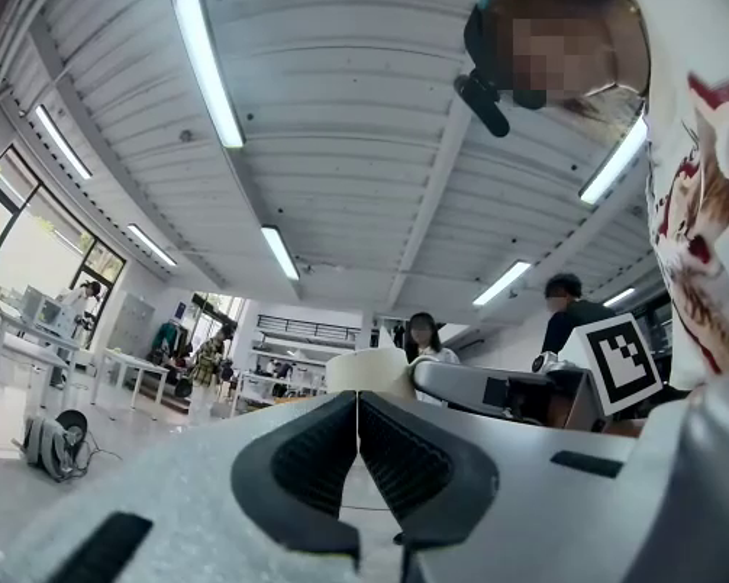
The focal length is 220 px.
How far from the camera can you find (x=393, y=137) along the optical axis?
1.639 m

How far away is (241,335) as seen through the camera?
15.485 feet

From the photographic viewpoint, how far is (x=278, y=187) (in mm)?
2216

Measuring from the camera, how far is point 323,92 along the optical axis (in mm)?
1314

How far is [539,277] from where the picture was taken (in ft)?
10.324

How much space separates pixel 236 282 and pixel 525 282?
19.289 feet

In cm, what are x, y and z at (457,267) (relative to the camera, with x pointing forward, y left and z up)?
(331.6, -147.1, 37.5)

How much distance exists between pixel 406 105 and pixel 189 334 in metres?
6.737

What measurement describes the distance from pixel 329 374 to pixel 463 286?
4.056 meters

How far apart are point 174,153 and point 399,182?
2546 millimetres

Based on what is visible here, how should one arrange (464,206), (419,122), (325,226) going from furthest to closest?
(325,226) → (464,206) → (419,122)

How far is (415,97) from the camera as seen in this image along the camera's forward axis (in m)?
1.312

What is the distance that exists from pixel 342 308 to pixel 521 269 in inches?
133.79

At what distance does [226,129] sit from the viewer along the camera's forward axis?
122.3 cm

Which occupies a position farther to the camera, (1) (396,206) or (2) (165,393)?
(2) (165,393)

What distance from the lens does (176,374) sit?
4.087m

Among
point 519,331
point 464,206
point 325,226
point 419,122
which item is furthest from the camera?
point 519,331

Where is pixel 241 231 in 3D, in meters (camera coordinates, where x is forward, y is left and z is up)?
(2.967, 1.864, 0.912)

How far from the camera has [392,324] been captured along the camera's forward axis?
5.399 m

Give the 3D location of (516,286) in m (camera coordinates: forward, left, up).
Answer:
(3.144, -2.455, 0.072)

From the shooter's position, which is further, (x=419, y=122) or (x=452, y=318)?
(x=452, y=318)

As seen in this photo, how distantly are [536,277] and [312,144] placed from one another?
3832 mm

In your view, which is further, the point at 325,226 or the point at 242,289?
the point at 242,289
